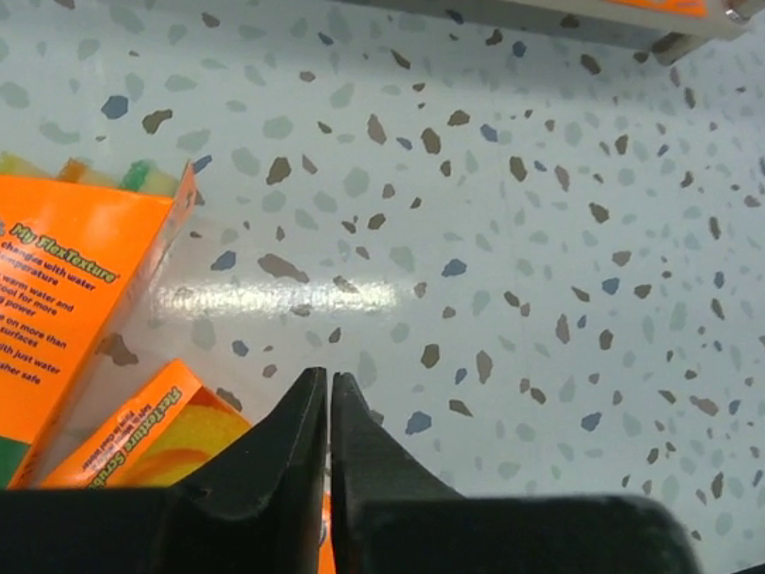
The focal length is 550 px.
From fingertips to the orange pack at (41, 263), what's the distance? Roughly is fine.
=> 5 inches
